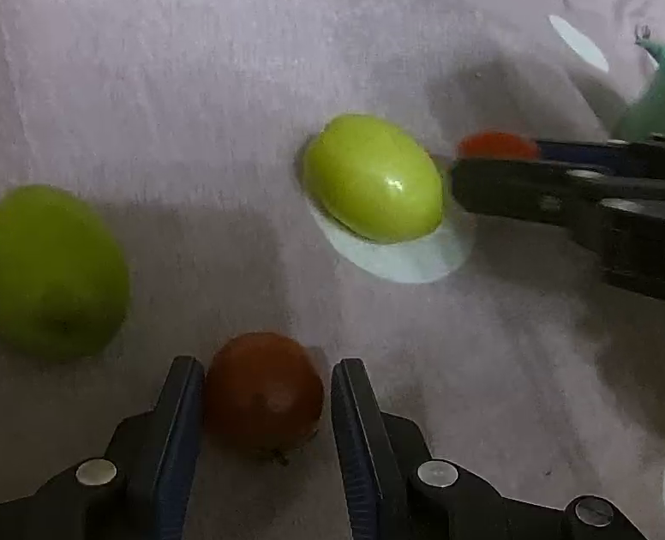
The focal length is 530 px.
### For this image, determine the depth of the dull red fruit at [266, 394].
10.9 centimetres

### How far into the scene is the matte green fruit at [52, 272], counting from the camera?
9.7 centimetres

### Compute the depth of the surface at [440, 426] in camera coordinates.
15.0 centimetres

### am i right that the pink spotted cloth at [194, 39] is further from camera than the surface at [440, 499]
yes

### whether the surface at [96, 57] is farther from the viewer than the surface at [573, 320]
no

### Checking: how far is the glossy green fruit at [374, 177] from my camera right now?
15.6 centimetres

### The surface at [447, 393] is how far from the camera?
15.6 centimetres

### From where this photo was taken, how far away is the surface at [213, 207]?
15.3 centimetres

